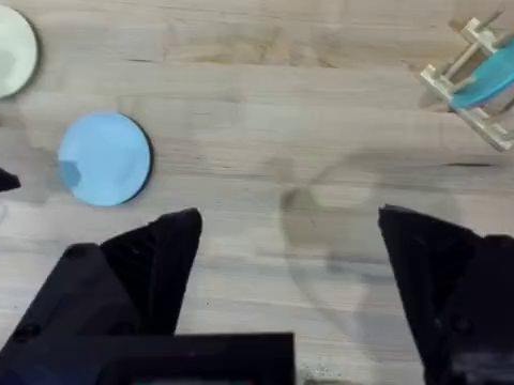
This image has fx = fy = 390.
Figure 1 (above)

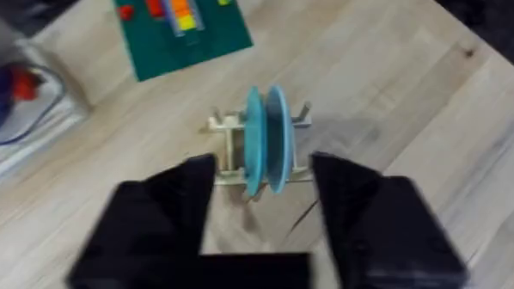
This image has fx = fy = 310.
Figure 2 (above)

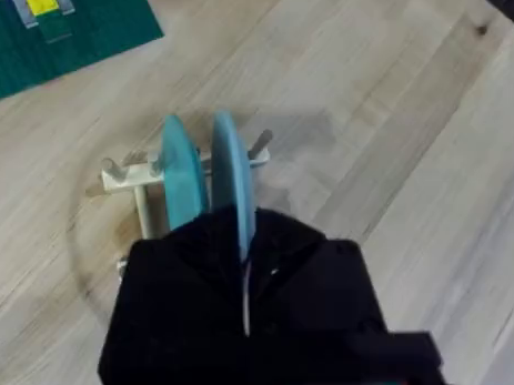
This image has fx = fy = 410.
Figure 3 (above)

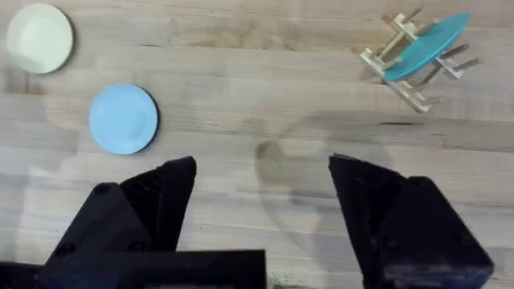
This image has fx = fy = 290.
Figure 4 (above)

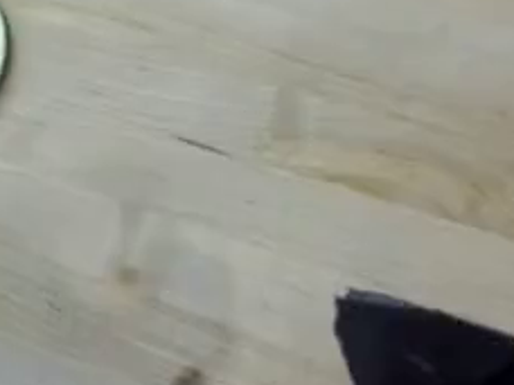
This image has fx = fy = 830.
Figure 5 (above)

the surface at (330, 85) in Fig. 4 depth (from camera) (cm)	45
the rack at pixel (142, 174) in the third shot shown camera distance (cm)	30
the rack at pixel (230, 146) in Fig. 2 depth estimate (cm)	39
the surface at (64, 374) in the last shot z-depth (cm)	43
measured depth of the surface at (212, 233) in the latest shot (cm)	45
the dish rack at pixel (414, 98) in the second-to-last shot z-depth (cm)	43
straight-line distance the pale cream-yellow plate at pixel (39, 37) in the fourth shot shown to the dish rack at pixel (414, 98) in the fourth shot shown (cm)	60
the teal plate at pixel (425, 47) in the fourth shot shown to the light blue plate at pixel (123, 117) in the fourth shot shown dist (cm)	45
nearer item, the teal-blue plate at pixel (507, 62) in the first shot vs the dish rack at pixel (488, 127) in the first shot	teal-blue plate
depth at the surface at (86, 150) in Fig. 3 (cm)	31
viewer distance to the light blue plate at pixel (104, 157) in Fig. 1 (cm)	49
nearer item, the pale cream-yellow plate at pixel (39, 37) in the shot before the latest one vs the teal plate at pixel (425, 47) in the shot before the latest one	teal plate
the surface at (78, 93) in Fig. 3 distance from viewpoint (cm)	31
